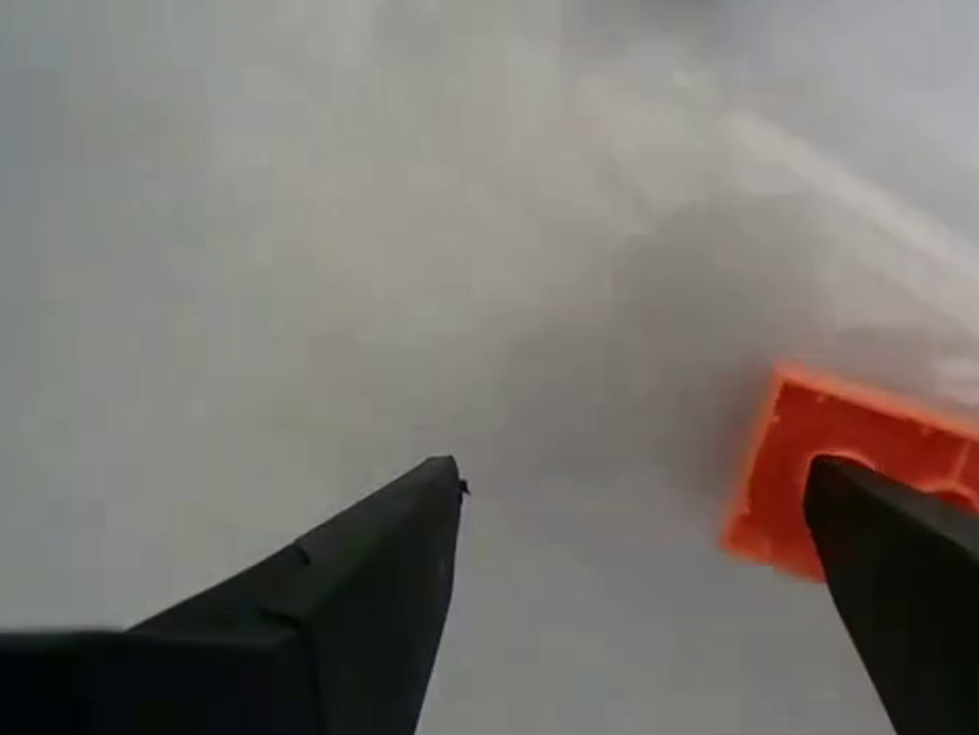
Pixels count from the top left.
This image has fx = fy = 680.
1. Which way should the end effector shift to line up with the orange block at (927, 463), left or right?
For the orange block at (927, 463), it's right.
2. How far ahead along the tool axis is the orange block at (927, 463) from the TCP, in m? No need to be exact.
Looks like 0.01 m.
